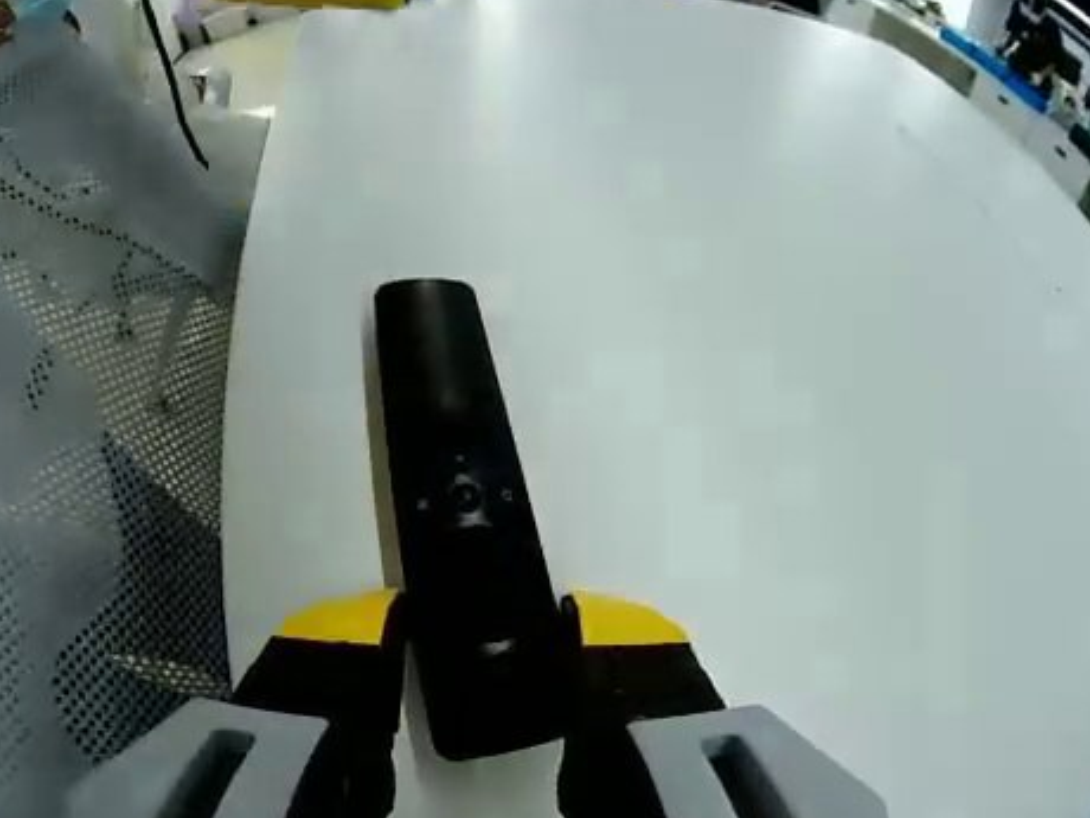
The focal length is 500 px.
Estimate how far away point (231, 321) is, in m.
0.20
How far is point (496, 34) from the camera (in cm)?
40.4
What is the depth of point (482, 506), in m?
0.12
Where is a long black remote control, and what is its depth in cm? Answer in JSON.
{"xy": [486, 631], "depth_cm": 10.1}
